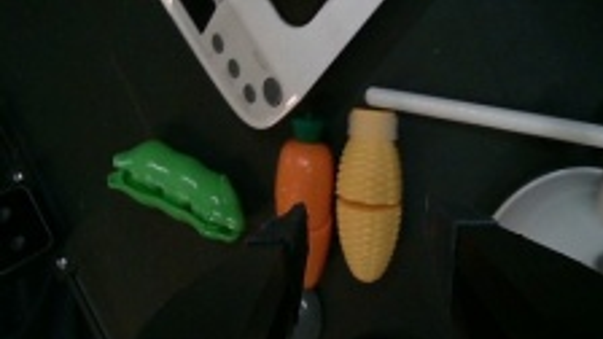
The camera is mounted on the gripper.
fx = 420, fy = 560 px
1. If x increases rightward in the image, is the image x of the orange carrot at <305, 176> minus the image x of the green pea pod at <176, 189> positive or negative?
positive
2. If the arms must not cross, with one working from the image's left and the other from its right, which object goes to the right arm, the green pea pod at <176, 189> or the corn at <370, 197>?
the corn
